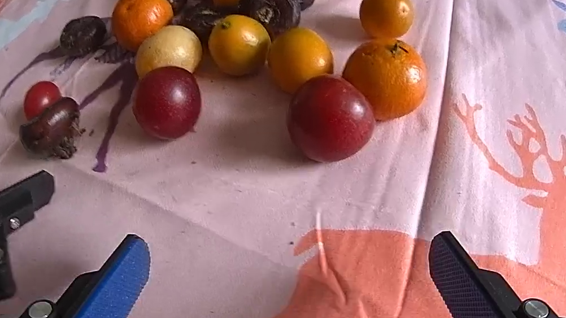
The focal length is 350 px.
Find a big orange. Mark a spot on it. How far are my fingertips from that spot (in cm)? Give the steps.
Where the fingertips would meet: at (294, 235), depth ≈ 12.9 cm
Big orange: at (388, 70), depth ≈ 16.2 cm
Forward = object depth - fingertip depth = 16.2 - 12.9 = 3.3 cm
Right of the fingertips ≈ 4.5 cm
Down from the fingertips ≈ -6.9 cm
Straight-line distance = sqrt(forward^2 + right^2 + down^2) = sqrt(3.3^2 + 4.5^2 + (-6.9)^2) = 8.9 cm
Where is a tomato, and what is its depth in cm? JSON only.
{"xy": [42, 94], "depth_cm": 18.5}
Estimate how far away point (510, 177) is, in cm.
15.6
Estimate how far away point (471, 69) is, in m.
0.21
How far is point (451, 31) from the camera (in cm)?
23.3
